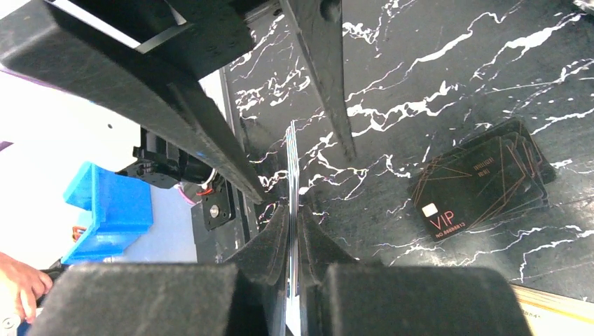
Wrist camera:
Given the surface at (185,85) and the surface at (491,160), the farther one from the lens is the surface at (491,160).
As the crow flies, the surface at (491,160) to the surface at (195,197) is four hundred forty-two millimetres.
The surface at (133,21) appears at a camera distance of one hundred twenty millimetres.
Of the surface at (35,23) and the surface at (474,103), the lower depth value goes to the surface at (35,23).
Straight-line distance, the surface at (187,205) to the surface at (133,21): four hundred sixty-two millimetres.
The depth of the surface at (187,205) is five hundred forty-six millimetres.
The surface at (195,197) has a depth from the camera of five hundred twenty-seven millimetres.
The distance from the surface at (185,85) to the surface at (474,103) is two hundred thirty-seven millimetres.
